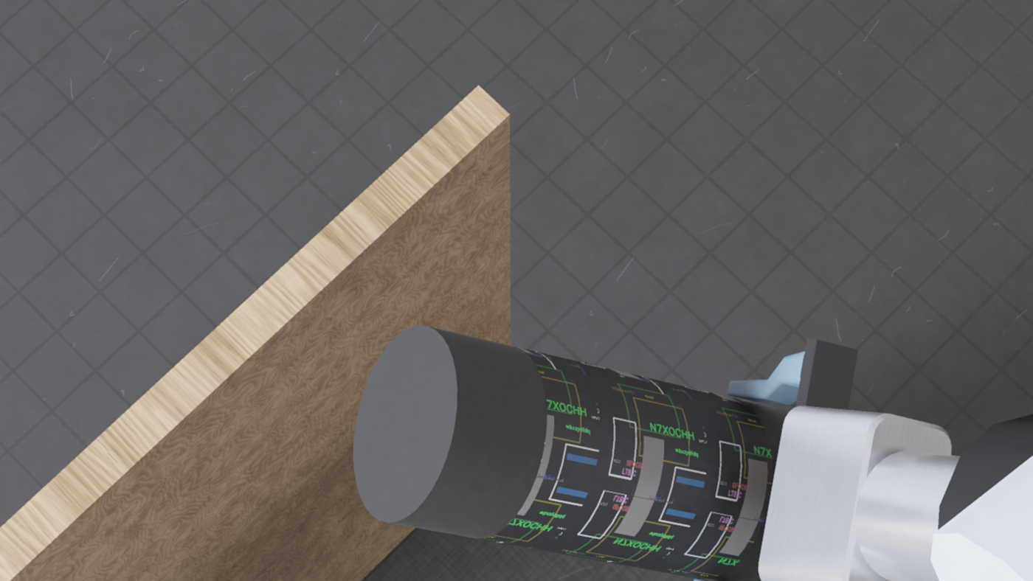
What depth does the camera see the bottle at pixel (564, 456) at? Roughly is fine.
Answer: about 0.8 m
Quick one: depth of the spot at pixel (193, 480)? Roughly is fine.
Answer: about 1.1 m
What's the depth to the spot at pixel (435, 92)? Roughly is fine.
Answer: about 2.3 m
